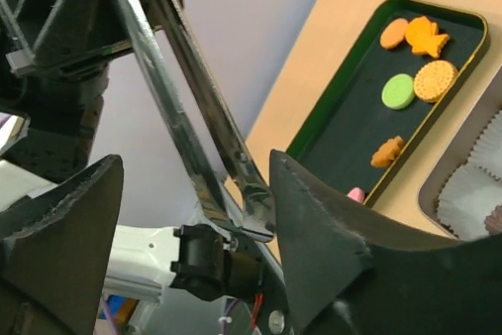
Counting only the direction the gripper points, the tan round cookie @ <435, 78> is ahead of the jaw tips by 22 centimeters.
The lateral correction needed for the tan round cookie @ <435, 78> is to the right.
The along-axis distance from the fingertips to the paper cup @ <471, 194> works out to 8 centimeters.
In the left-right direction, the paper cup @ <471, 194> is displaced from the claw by 23 centimeters right.
